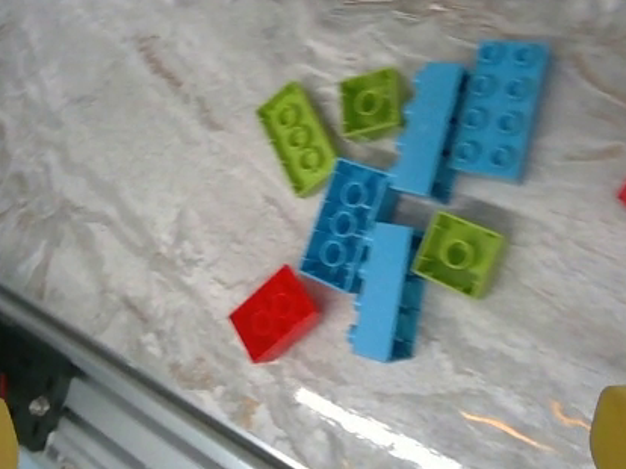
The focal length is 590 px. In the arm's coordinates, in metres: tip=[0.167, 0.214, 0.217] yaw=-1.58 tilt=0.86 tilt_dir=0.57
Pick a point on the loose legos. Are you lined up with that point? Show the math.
Loose legos: at (384, 280)
Spot straight below the gripper: (553, 366)
Gap right in the image ≈ -0.063 m
Gap up in the image ≈ 0.040 m
Image right, in the arm's axes = (cos(yaw), sin(yaw)) = (cos(-1.58), sin(-1.58)) = (-0.009, -1.000)
Image up, in the arm's axes = (-sin(yaw), cos(yaw)) = (1.000, -0.009)
Move = gap right × image right + gap up × image up = -0.063 × (-0.009, -1.000) + 0.040 × (1.000, -0.009) = (0.041, 0.063) m
New position = tip + move = (0.167, 0.214) + (0.041, 0.063) = (0.208, 0.277) m
Length of the move = √(0.041² + 0.063²) = 0.075 m
Lined up (within 0.02 m)? 0.075 ≥ 0.02, so no
